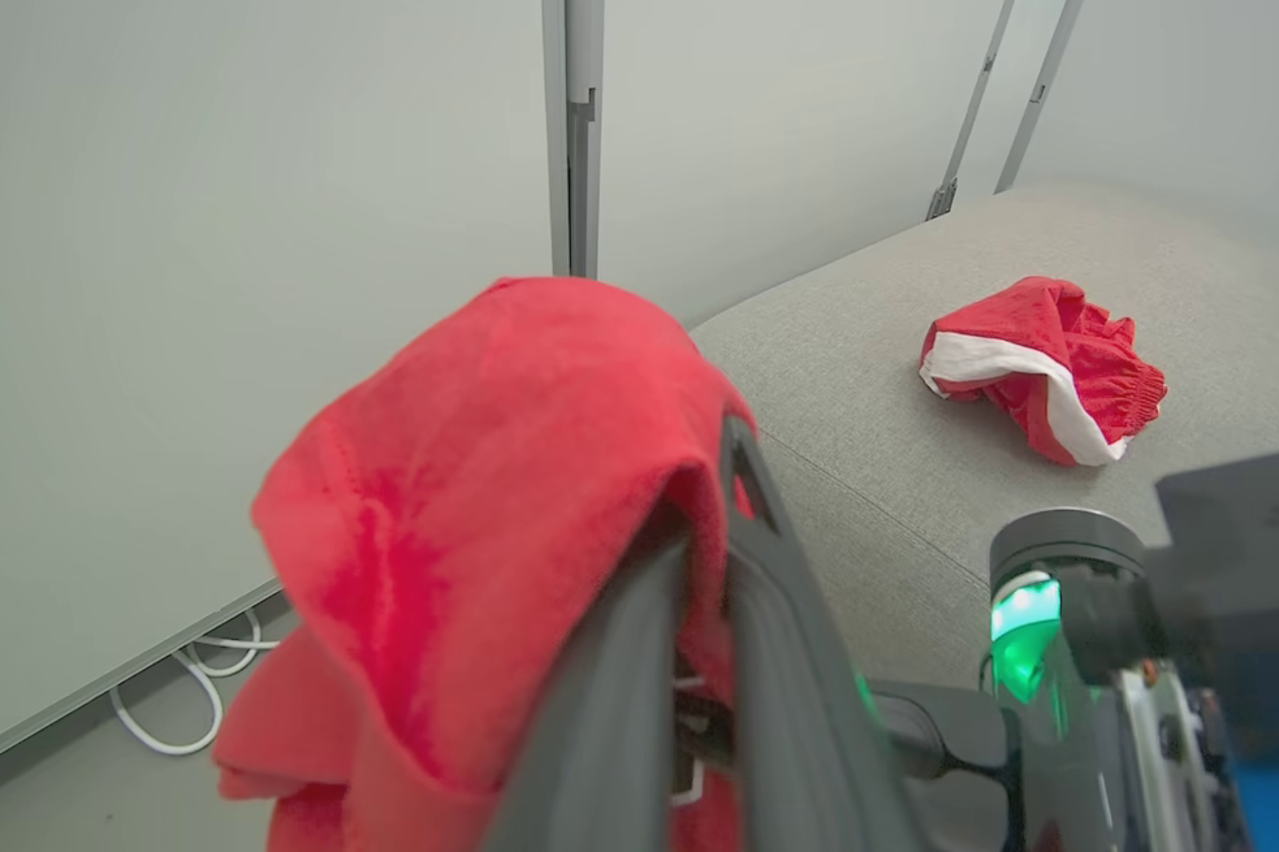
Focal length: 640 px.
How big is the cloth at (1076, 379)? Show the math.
Real span ≈ 16.3 cm
Opposite edges: (957, 311), (1149, 421)
Span in the image = √((1149 - 957)² + (421 - 311)²) = 221 px
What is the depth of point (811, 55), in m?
0.912
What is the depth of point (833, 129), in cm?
105.4
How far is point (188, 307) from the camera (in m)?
0.473
